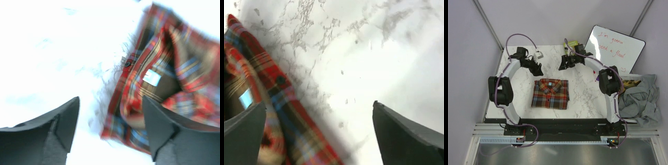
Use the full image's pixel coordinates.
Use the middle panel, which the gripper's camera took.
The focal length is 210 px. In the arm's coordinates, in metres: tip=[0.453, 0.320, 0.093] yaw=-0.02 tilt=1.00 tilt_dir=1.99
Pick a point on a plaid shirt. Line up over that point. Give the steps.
Plaid shirt: at (275, 94)
Spot straight below the gripper: (361, 98)
Error right in the picture ≈ -0.093 m
Error up in the picture ≈ 0.003 m
Picture right, in the arm's axes = (cos(yaw), sin(yaw)) = (cos(-0.02), sin(-0.02)) = (1.000, -0.020)
Picture up, in the arm's axes = (-sin(yaw), cos(yaw)) = (0.020, 1.000)
Move = error right · picture right + error up · picture up = -0.093 · (1.000, -0.020) + 0.003 · (0.020, 1.000) = (-0.093, 0.005) m
New position = tip + move = (0.453, 0.320) + (-0.093, 0.005) = (0.360, 0.325) m
Length of the move = √((-0.093)² + 0.005²) = 0.093 m
Lined up already (within 0.02 m)? 0.093 ≥ 0.02, so no
